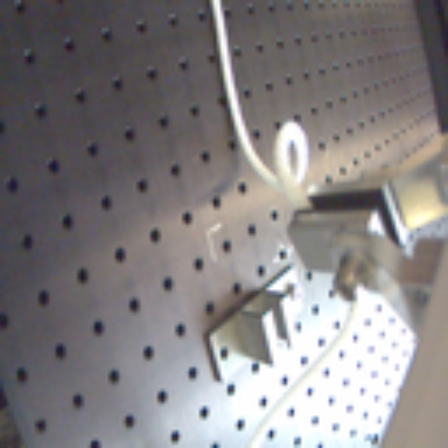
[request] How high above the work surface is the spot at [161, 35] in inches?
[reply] 0.0 in.
